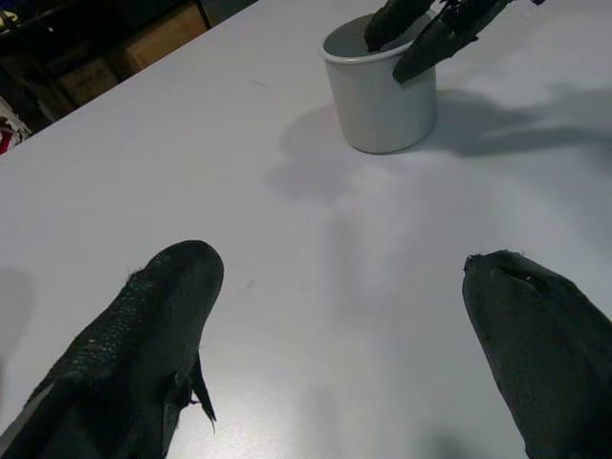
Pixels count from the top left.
### Which has the larger distance to the camera, the spot at (365, 246) or the spot at (127, 295)?
the spot at (365, 246)

### Distance of the spot at (180, 298) from the lens?
about 2.9 in

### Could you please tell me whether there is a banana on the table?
No, there isn't.

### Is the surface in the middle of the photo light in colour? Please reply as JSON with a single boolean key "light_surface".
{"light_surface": true}

### How far into the scene is the pale grey cup at pixel (380, 88), counting from the camera?
about 10.2 in

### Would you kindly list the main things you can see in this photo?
Pale cup, dark gripper fingers, white tabletop

### What distance is the spot at (473, 184) from the camera at?
about 10.0 in

